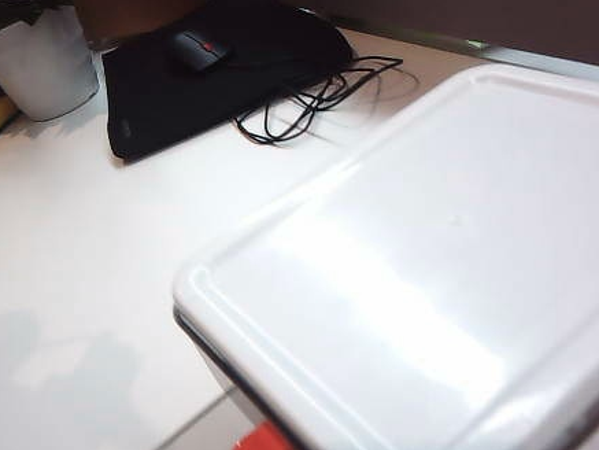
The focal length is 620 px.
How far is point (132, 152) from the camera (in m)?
0.678
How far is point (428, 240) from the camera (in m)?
0.197
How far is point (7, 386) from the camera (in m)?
0.472
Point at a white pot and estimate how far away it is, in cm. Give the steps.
Pixel: (40, 65)
Endpoints: (18, 23), (61, 114)
Size in the image = √((61 - 18)² + (114 - 23)²) = 101 px
Actual size ≈ 13.1 cm
Distance = focal length × actual size / size in the image = 620 × 13.1 / 101 = 80.4 cm
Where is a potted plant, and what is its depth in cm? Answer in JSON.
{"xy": [4, 0], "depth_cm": 73.5}
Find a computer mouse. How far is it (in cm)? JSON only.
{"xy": [196, 48], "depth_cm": 76.0}
